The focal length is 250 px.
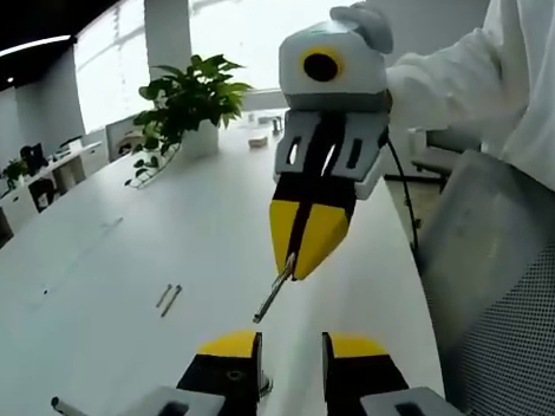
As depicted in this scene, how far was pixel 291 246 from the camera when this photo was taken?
150 millimetres

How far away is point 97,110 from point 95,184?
327.3 cm

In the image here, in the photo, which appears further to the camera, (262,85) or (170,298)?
(262,85)

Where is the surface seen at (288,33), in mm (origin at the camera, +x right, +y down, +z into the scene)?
(88, -1669, 1964)

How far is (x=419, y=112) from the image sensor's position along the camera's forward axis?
0.717 ft

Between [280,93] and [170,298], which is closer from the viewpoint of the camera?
[170,298]

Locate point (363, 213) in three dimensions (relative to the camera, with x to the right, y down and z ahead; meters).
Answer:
(0.147, 0.008, 0.412)

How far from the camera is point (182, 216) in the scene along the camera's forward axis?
466 millimetres

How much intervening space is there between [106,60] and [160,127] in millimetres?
3255

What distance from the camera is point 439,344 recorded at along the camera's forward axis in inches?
7.89

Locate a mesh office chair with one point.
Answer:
(533, 291)

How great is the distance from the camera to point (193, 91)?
0.727 m

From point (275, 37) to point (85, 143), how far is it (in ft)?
11.262

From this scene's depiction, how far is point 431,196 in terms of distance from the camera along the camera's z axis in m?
1.823

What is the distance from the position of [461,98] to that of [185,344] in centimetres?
41.8

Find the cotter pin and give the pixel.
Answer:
(273, 293)

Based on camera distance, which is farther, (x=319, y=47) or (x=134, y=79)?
(x=134, y=79)

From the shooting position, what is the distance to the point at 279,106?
2.312 metres

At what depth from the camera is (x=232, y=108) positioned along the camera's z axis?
0.798 meters
